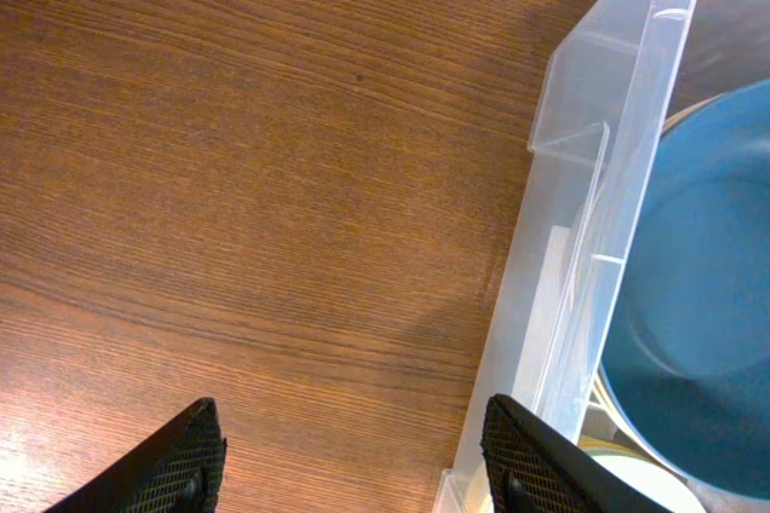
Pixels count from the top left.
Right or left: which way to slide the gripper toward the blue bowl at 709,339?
Right.
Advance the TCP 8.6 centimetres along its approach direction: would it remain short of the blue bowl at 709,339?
Yep.
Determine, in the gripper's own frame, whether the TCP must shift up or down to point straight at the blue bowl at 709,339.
Down.
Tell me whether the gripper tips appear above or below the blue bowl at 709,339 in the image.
Below.
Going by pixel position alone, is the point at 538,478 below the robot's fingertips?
Yep.
